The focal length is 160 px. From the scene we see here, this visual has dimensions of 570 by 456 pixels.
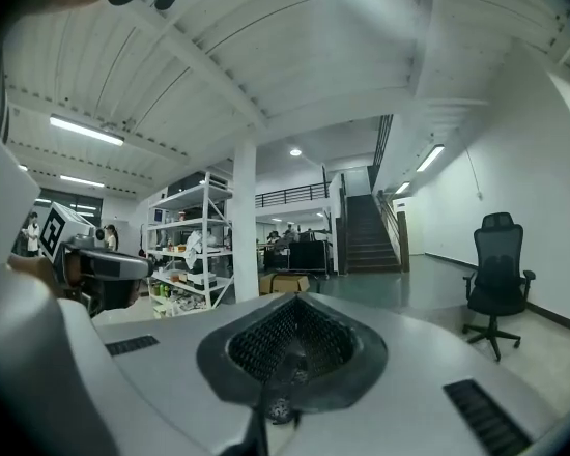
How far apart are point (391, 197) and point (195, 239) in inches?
229.39

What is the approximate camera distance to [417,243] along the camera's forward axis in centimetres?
411.3

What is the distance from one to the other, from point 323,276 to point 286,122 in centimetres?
297.4

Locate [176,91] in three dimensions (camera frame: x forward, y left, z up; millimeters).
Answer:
(1290, 1344, 1592)

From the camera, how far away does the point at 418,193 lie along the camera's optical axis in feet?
12.93

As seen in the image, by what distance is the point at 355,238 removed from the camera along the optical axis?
424.0cm

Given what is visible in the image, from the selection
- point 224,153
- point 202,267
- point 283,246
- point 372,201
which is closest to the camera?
point 202,267

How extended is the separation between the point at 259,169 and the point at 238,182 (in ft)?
20.64

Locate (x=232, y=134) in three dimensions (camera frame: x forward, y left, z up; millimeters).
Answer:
(2295, 894, 1541)

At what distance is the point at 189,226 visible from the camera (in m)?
2.15

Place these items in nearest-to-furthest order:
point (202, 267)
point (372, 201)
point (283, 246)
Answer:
point (202, 267) → point (283, 246) → point (372, 201)

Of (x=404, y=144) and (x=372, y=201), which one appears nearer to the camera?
(x=404, y=144)

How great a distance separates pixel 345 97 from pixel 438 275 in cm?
330.9

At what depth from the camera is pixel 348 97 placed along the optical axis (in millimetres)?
1510

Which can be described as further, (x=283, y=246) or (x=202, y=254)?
(x=283, y=246)

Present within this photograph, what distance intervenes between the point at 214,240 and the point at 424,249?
566.9 cm

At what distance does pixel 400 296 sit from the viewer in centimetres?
170.3

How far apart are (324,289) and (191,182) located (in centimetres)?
706.1

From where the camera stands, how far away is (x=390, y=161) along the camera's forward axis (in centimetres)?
300.8

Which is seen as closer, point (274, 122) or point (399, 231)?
point (274, 122)

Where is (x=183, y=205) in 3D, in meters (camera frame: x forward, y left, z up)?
(2.607, 1.852, 0.383)

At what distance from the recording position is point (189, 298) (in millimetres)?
2303

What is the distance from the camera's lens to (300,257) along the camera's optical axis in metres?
3.34
